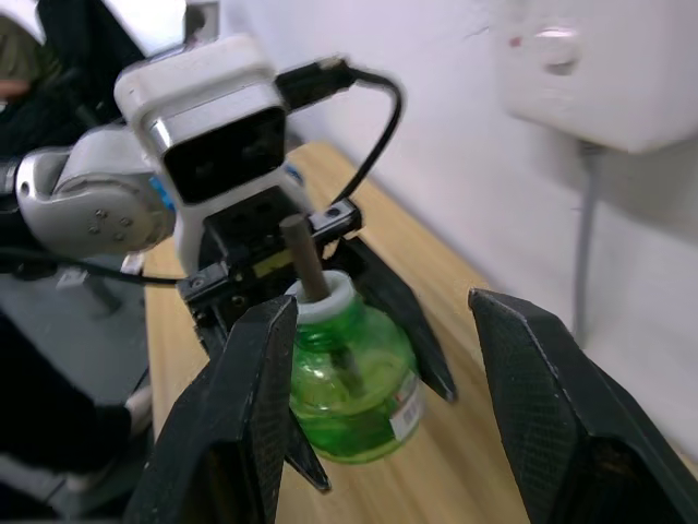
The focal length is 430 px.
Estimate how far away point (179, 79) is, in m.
0.122
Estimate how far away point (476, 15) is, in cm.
28.0
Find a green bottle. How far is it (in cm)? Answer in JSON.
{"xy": [357, 401], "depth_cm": 12.8}
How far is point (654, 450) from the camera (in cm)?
5.8
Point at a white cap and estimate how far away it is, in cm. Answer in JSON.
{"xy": [311, 311], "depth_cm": 12.5}
